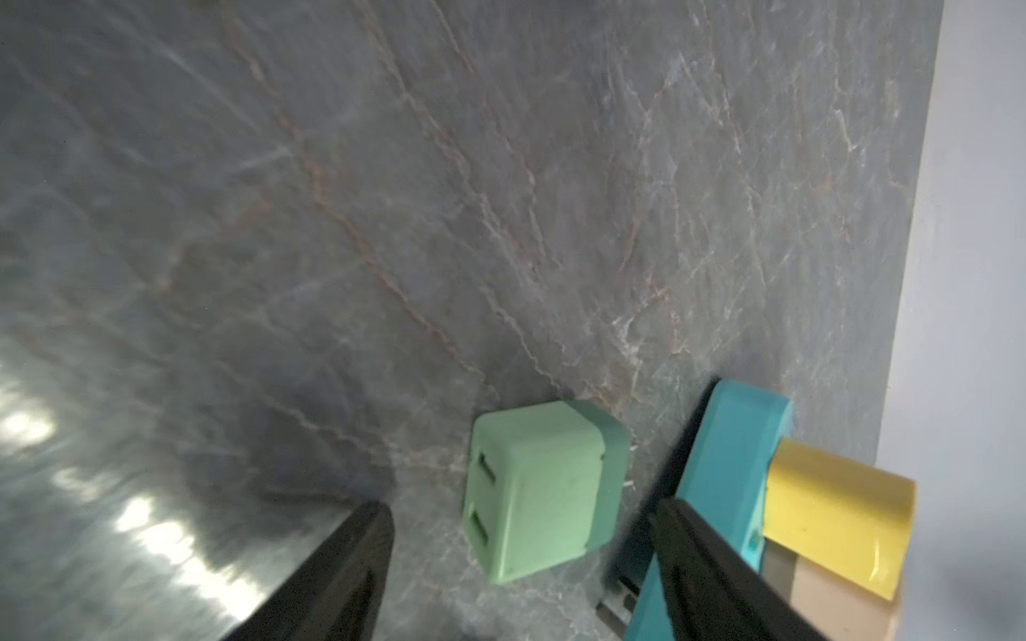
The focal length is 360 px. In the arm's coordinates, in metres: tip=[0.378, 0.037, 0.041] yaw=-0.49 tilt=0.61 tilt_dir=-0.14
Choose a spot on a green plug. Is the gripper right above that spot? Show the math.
Green plug: at (541, 492)
Where the gripper would land: (515, 516)
Error right in the image ~ 0.008 m
Error up in the image ~ 0.004 m
Image right, in the arm's axes = (cos(yaw), sin(yaw)) = (cos(-0.49), sin(-0.49)) = (0.882, -0.471)
Image up, in the arm's axes = (-sin(yaw), cos(yaw)) = (0.471, 0.882)
Move = error right * image right + error up * image up = 0.008 * (0.882, -0.471) + 0.004 * (0.471, 0.882) = (0.009, 0.000) m
New position = tip + move = (0.378, 0.037) + (0.009, 0.000) = (0.387, 0.037) m
Distance to move = sqrt(0.009**2 + 0.000**2) = 0.009 m
Lined up (within 0.02 m)? 0.009 < 0.02, so yes
